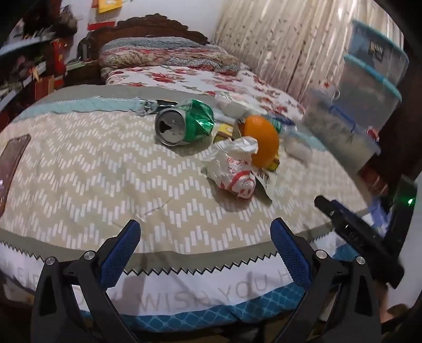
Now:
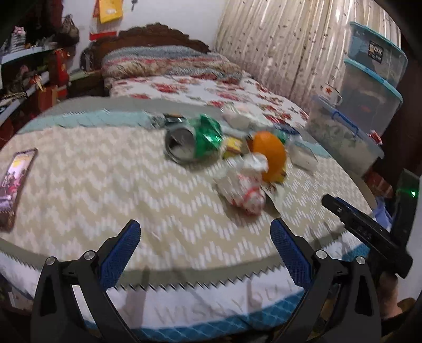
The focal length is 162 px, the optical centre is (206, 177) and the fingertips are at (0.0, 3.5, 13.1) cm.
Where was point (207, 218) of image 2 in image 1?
[194, 201]
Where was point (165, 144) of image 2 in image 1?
[155, 127]
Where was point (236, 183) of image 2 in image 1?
[225, 166]
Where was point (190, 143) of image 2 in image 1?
[179, 125]
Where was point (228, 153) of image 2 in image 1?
[219, 138]
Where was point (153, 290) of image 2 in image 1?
[134, 275]
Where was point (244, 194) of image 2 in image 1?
[233, 176]
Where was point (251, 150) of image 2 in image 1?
[242, 134]
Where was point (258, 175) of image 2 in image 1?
[248, 158]
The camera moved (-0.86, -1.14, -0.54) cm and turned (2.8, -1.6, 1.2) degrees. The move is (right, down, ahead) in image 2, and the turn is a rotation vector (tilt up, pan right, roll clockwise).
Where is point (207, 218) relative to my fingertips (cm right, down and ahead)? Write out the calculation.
Match in image 1: (194, 201)
Lens distortion: small
Corrected for the turn = (194, 201) rotated by (-2.8, 1.6, -1.2) degrees = (199, 209)
Shift in y = 209 - 218 = -9 px, too small to triangulate
Depth by eye: about 19.3 cm
Right of the camera: about 0.0 cm
Down from the camera: about 5.0 cm
Offset = (right, down, depth) - fingertips = (0.0, 5.0, 19.3) - (0.0, 3.5, 13.1) = (0.0, 1.5, 6.2) cm
Between the fingers? no
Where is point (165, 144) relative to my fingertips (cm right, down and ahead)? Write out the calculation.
Match in image 1: (155, 127)
Lens distortion: small
Corrected for the turn = (155, 127) rotated by (-2.8, 1.6, -1.2) degrees = (160, 137)
Shift in y = 137 - 144 = -7 px, too small to triangulate
Depth by eye: about 24.5 cm
Right of the camera: about -6.5 cm
Down from the camera: about -5.2 cm
Offset = (right, down, depth) - fingertips = (-6.5, -5.2, 24.5) - (0.0, 3.5, 13.1) = (-6.5, -8.7, 11.4) cm
Between the fingers? no
